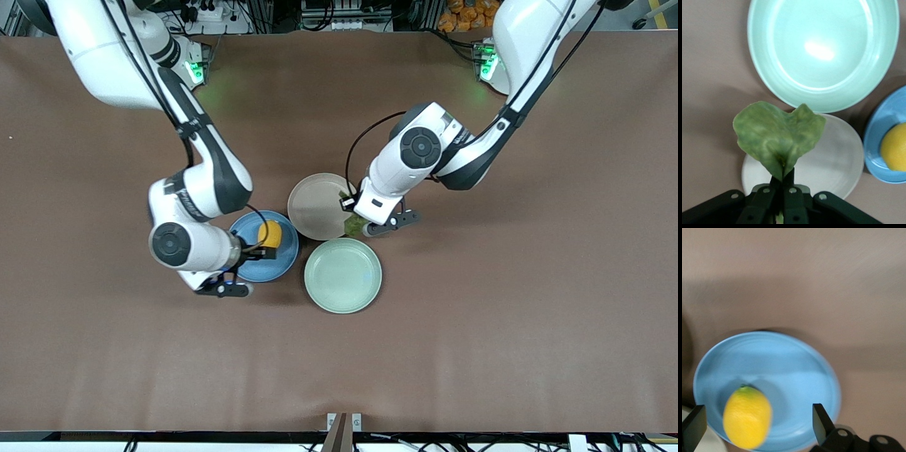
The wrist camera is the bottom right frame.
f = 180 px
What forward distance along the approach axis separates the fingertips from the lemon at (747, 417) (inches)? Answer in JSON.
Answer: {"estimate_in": 2.1}
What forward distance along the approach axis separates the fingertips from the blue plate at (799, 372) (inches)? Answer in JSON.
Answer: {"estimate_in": 3.3}
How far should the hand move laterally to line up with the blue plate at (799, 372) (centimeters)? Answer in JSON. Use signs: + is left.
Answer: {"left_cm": -4.9}
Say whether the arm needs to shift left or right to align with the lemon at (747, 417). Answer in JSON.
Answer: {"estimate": "left"}
